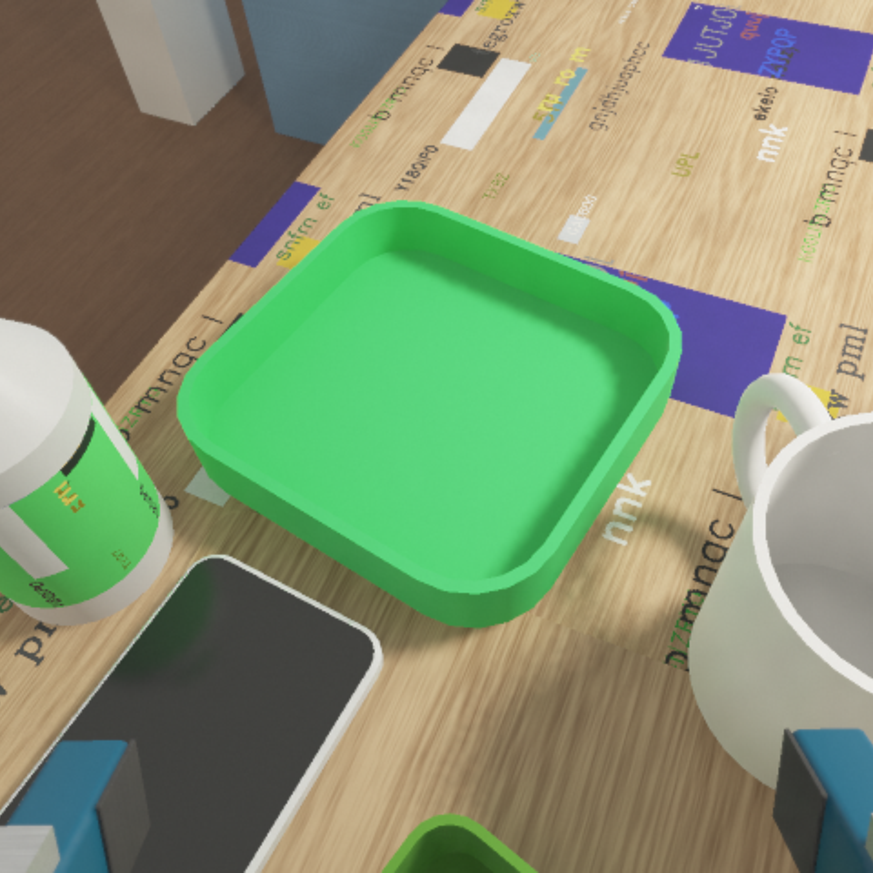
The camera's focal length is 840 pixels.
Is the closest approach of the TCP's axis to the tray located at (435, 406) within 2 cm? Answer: Yes
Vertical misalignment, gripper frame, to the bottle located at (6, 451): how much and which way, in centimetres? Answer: Up: 1.8 cm
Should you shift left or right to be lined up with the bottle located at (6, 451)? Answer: Left
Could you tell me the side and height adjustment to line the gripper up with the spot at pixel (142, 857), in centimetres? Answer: Left: 8.7 cm, down: 9.5 cm
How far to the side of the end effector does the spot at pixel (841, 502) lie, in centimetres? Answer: Right: 11.3 cm
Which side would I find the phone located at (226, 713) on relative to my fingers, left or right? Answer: Left
